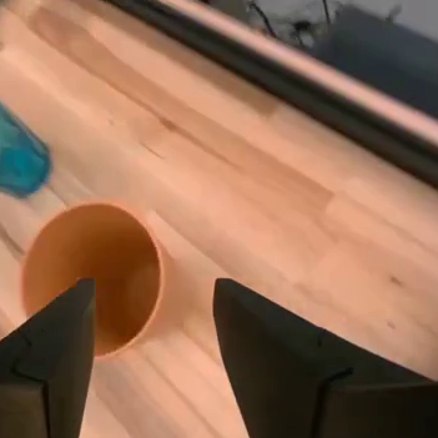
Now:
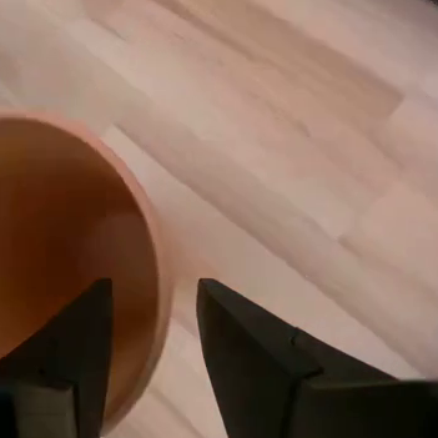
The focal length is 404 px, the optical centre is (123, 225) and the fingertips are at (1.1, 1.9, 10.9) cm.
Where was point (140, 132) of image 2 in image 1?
[170, 216]
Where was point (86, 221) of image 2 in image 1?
[134, 270]
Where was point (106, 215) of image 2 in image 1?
[142, 267]
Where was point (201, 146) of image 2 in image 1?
[210, 226]
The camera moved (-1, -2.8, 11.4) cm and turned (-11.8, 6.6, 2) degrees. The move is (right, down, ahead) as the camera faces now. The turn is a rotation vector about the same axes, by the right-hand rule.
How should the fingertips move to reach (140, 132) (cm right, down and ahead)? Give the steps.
Same point in image 1: (170, 216)
Lens distortion: small
With the camera's turn undone = (170, 216) rotated by (11.8, -6.6, -2) degrees = (122, 131)
Shift in x = 122 - 140 = -18 px
Pixels from centre = 122 - 123 = -1 px
Depth = (focal length * move right - pixels from centre * move ahead) / shift = (404 * (-1) - (-1) * 11.4) / (-18) = (-404 - (-11.4)) / (-18) = -392.6 / (-18) = 21.8 cm
Right of the camera = (x - centre x) * depth / focal length = (140 - 123) * 21.8 / 404 = 0.9 cm
Down from the camera = (y - centre y) * depth / focal length = (132 - 225) * 21.8 / 404 = -5.0 cm
Offset = (right, down, depth) - fingertips = (0.9, -5.0, 21.8) - (1.1, 1.9, 10.9) = (-0.2, -6.9, 10.9) cm
Between the fingers? no
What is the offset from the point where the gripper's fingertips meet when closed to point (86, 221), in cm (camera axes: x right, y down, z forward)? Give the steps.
Same point in image 1: (134, 270)
Lens distortion: small
With the camera's turn undone = (134, 270) rotated by (11.8, -6.6, -2) degrees = (87, 187)
Shift in y = 187 - 221 = -34 px
Pixels from centre = 187 - 225 = -38 px
Depth = (focal length * move down - pixels from centre * move ahead) / shift = (404 * (-2.8) - (-38) * 11.4) / (-34) = (-1131.2 - (-433.2)) / (-34) = -698 / (-34) = 20.5 cm
Right of the camera = (x - centre x) * depth / focal length = (86 - 123) * 20.5 / 404 = -1.9 cm
Down from the camera = (y - centre y) * depth / focal length = (221 - 225) * 20.5 / 404 = -0.2 cm
Offset = (right, down, depth) - fingertips = (-1.9, -0.2, 20.5) - (1.1, 1.9, 10.9) = (-3.0, -2.1, 9.6) cm
Between the fingers? no
